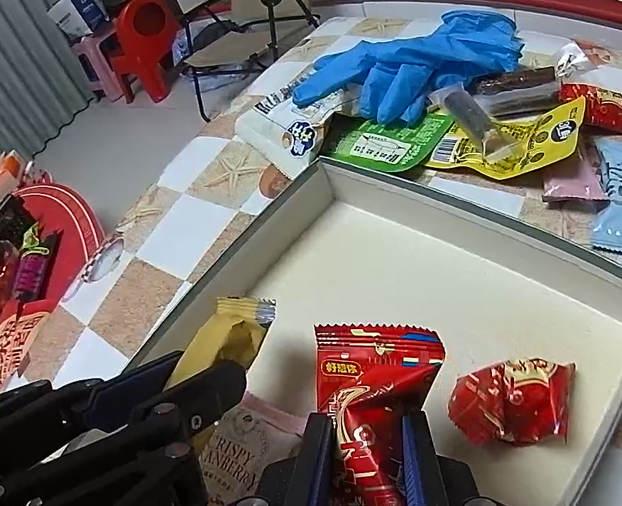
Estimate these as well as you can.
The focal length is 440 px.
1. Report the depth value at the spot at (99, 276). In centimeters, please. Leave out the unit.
32.0
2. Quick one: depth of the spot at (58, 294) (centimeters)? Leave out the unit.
54.5
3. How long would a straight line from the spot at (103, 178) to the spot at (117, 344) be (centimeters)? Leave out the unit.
172.6
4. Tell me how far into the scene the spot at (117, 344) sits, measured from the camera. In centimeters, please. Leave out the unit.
27.6
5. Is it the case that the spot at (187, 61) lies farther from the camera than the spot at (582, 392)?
Yes.
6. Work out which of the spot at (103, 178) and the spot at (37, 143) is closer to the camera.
spot at (103, 178)
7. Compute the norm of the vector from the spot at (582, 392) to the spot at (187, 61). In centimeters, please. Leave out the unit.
161.8
